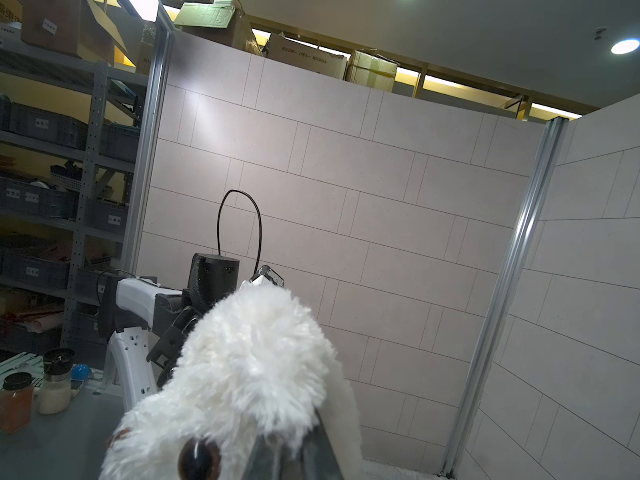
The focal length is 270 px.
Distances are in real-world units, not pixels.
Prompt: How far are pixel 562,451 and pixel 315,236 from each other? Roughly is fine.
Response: 27 inches

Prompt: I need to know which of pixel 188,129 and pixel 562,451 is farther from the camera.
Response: pixel 188,129

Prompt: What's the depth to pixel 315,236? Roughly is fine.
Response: 31 inches

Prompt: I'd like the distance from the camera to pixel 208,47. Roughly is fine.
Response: 29 inches

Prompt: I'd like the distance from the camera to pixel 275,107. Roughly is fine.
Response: 30 inches

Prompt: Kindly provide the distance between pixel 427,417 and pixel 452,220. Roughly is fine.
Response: 21 inches

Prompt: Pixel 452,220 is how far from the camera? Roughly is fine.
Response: 32 inches

